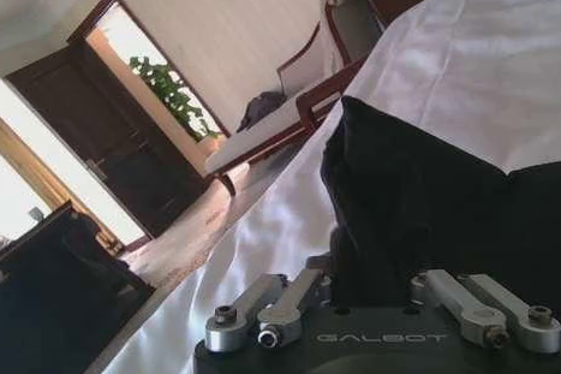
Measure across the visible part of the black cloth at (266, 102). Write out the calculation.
Actual span ≈ 41.9 cm
Opposite edges: (242, 120), (280, 93)
Apparent span = √((280 - 242)² + (120 - 93)²) = 47 px
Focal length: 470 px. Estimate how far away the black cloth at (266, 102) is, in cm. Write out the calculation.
Distance from the camera = focal length × actual span / apparent span = 470 × 41.9 / 47 = 419.0 cm
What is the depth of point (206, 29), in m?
4.166
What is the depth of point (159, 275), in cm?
341.5
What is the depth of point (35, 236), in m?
2.733
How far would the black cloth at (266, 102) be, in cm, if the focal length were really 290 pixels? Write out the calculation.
Distance from the camera = focal length × actual span / apparent span = 290 × 41.9 / 47 = 258.5 cm
